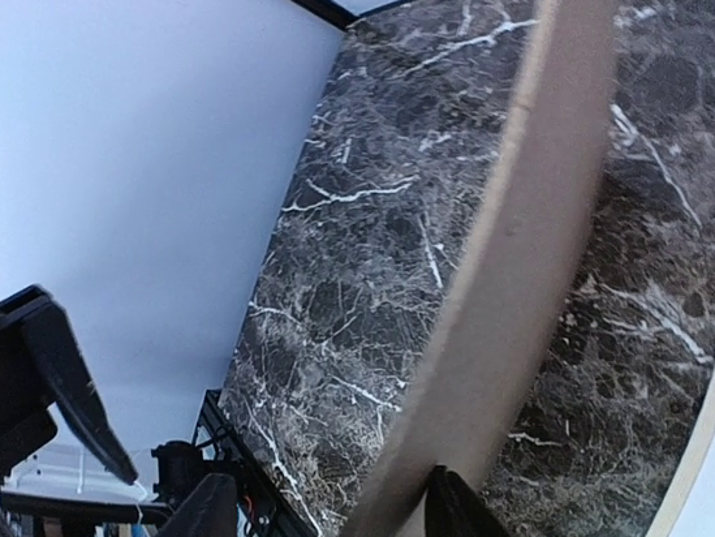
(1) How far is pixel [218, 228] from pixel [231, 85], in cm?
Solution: Around 23.8cm.
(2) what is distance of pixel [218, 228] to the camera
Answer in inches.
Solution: It's roughly 27.7in from the lens.
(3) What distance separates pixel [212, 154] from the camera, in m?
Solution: Maybe 0.672m.
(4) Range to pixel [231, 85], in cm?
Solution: It's 66.3cm away.
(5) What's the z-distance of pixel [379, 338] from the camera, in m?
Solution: It's 0.467m away.
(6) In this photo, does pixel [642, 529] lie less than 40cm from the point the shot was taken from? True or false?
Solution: true
